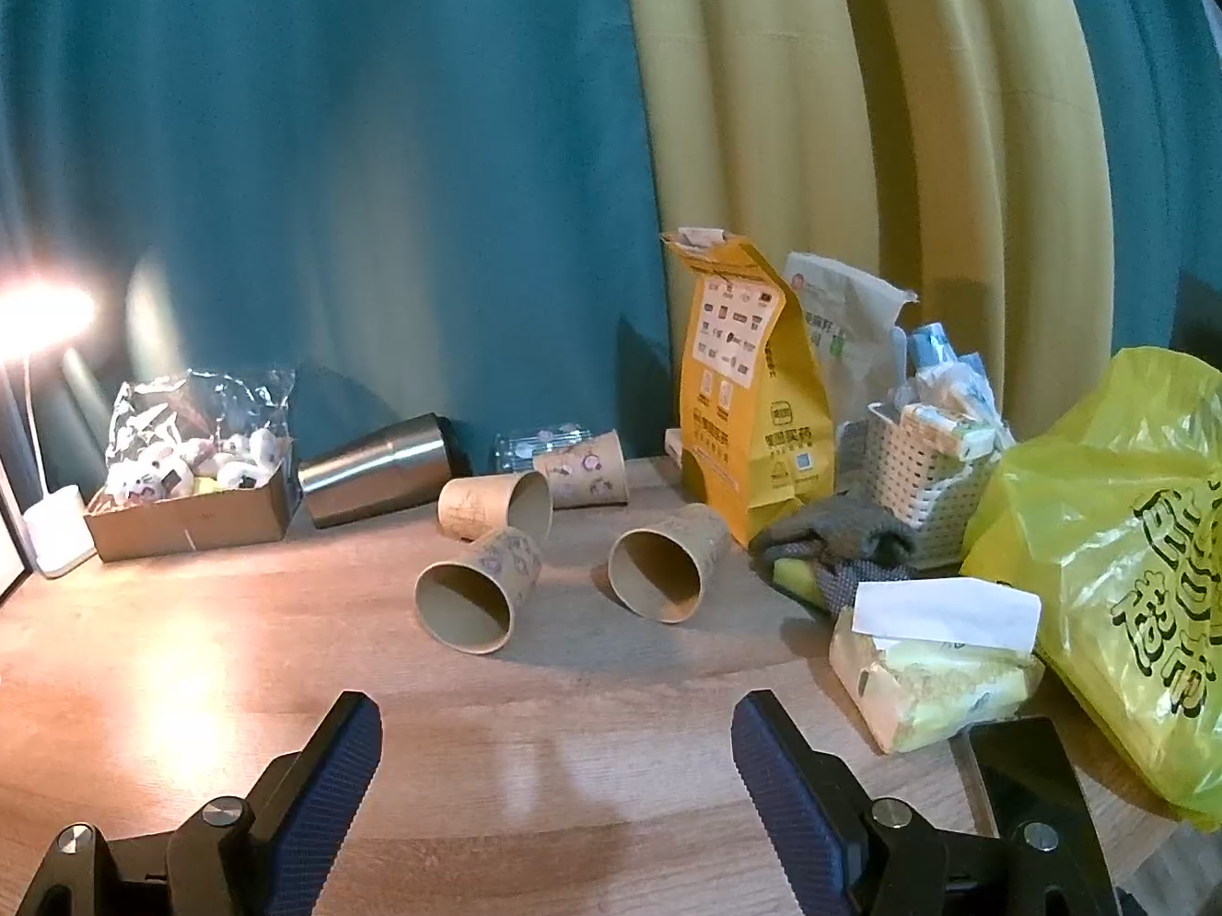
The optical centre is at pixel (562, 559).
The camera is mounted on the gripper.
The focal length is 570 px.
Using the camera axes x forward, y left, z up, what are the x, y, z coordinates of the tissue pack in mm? (259, -210, -71)
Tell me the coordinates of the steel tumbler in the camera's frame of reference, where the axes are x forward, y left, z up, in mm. (540, 173, 65)
